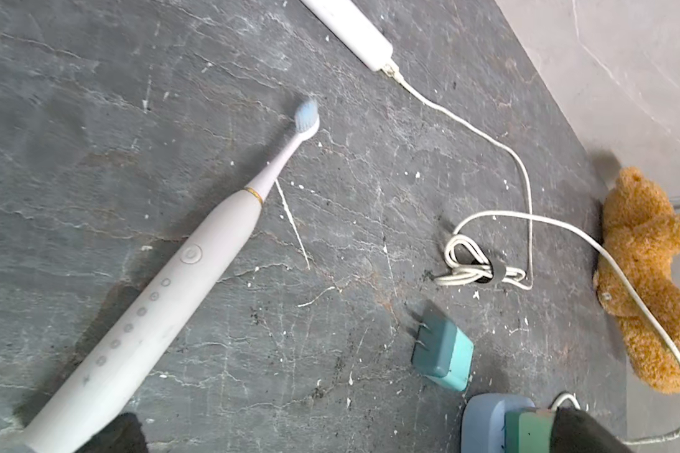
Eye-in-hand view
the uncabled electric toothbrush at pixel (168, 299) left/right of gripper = left
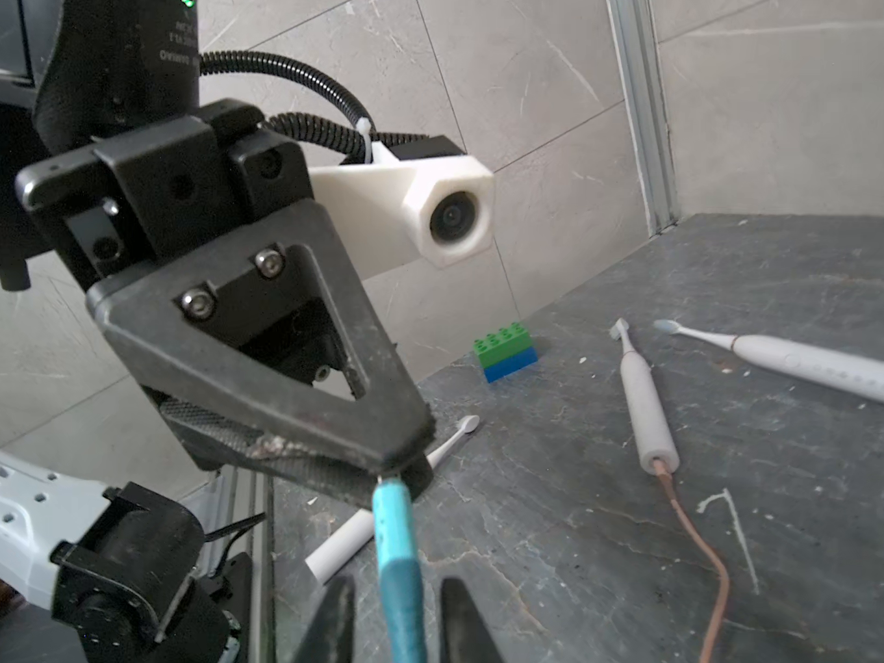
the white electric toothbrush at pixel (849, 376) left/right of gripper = right
